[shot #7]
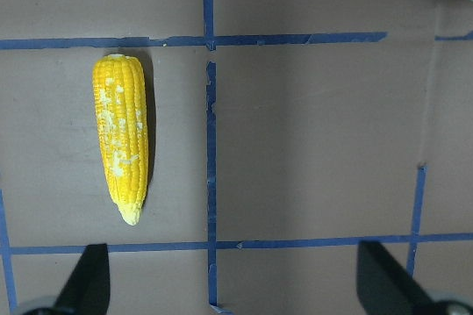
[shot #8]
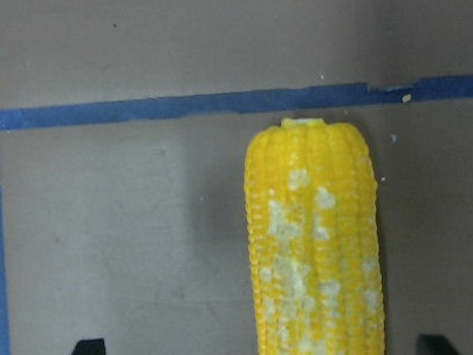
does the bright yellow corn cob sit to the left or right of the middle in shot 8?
Right.
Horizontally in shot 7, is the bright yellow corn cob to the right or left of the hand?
Left.
